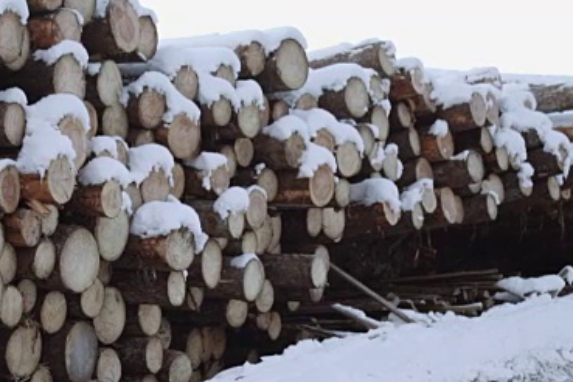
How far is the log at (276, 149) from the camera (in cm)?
714.8
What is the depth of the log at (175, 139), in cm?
649.2
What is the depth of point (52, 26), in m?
5.61
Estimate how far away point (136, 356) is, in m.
6.64
